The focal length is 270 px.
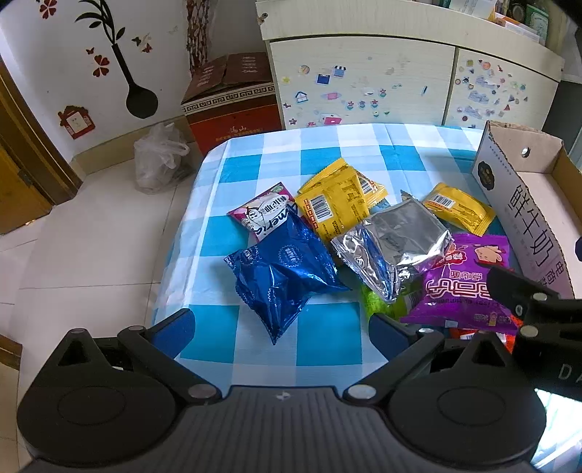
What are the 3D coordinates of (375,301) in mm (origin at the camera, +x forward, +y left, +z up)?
(212, -76, -43)

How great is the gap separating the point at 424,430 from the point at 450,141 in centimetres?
42.2

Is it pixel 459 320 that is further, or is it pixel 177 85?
pixel 177 85

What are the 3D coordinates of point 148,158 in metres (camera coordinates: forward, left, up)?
(0.695, 0.396, 0.268)

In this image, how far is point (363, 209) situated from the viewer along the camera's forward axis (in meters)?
0.241

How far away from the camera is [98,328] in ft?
1.866

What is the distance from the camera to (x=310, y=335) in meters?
0.224

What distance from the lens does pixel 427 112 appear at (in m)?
0.344

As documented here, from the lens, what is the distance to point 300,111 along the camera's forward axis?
0.364m

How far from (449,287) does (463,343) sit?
0.355ft

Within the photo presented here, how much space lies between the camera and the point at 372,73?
0.994ft

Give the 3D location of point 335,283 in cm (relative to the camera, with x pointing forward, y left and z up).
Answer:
(22.1, -4.3, -2.8)

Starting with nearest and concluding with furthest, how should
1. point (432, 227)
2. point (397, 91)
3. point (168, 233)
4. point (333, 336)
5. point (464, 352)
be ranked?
point (464, 352) → point (432, 227) → point (333, 336) → point (397, 91) → point (168, 233)

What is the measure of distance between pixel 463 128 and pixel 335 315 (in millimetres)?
389

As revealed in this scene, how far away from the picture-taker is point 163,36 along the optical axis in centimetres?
56.9

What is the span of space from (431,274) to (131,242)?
2.479ft

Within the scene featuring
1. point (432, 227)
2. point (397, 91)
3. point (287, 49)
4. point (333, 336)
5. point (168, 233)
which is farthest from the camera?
point (168, 233)

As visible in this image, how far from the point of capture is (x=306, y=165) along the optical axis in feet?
1.112

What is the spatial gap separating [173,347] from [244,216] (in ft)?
0.650

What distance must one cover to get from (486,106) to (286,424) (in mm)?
512

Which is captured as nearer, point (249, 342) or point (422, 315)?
point (422, 315)

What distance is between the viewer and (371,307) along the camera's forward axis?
0.695ft

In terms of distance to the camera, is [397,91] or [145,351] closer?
[145,351]
